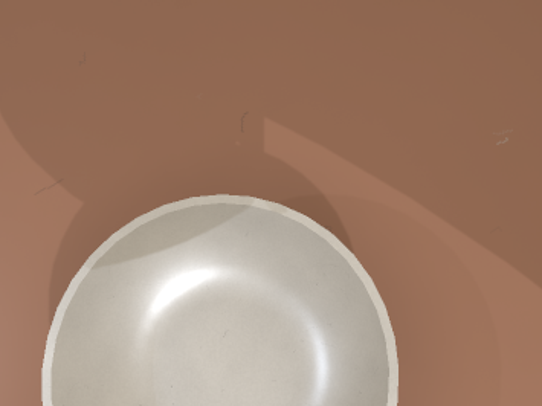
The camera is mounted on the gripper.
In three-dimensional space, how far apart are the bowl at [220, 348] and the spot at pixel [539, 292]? 118mm
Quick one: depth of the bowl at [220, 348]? 242mm
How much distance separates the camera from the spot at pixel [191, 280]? 246mm
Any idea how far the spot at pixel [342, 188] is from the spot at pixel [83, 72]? 117mm
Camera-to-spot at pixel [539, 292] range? 242mm
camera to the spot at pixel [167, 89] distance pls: 269mm
